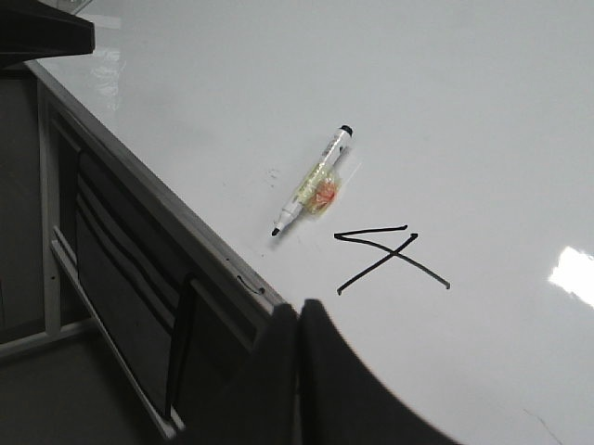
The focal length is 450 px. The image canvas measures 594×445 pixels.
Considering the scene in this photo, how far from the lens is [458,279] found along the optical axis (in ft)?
1.150

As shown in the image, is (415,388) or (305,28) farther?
(305,28)

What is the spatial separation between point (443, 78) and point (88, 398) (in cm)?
119.8

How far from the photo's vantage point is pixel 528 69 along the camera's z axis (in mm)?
420

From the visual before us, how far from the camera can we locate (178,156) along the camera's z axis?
0.540 m

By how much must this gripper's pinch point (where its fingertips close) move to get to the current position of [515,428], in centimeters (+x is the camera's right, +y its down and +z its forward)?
(13.5, 10.5, 17.4)

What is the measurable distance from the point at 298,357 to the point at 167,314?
1.946 ft

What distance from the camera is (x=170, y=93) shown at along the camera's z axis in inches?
24.02

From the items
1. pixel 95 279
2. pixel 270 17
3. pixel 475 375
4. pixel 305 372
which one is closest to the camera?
pixel 305 372

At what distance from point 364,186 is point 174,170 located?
234 millimetres

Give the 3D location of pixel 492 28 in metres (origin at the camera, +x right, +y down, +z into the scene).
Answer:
(0.192, -0.185, 0.460)

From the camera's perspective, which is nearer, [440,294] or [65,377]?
[440,294]

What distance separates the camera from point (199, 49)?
635mm

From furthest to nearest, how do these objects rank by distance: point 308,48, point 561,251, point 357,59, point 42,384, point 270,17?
point 42,384 → point 270,17 → point 308,48 → point 357,59 → point 561,251

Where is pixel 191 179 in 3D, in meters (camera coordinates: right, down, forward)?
(-0.123, -0.038, 0.511)

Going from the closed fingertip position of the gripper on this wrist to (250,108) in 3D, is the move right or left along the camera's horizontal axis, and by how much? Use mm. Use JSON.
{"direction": "left", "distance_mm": 61}

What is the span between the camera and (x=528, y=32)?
1.443 ft

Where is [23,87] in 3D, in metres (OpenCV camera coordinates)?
(-0.531, -0.240, 0.878)

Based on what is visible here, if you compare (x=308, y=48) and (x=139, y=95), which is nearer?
(x=308, y=48)

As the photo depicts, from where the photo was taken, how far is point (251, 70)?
57.0 cm

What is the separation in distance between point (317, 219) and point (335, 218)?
1.7 centimetres

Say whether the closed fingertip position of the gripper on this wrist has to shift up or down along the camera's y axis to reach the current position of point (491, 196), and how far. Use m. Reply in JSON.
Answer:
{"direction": "up", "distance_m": 0.046}

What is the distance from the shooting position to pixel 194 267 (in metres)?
0.579

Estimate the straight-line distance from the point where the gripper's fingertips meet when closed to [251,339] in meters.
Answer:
0.401

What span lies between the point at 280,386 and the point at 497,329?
0.290m

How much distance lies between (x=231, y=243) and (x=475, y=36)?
1.056 feet

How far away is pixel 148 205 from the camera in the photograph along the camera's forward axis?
559 mm
